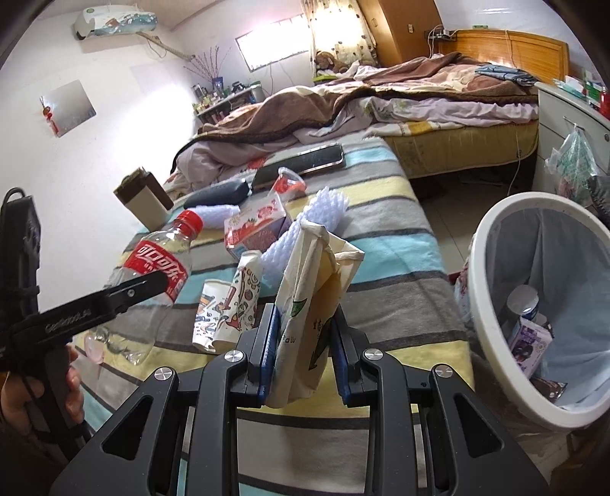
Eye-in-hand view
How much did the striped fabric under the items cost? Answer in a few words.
Can't tell from the photo
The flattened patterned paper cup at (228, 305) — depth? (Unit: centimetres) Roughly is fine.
Roughly 16 centimeters
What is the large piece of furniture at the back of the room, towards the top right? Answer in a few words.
An unmade bed
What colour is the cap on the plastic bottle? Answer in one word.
Red
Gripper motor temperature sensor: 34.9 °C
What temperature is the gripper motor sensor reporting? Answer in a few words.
34.9 °C
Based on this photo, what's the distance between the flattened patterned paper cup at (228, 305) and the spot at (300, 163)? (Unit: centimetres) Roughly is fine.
Roughly 28 centimeters
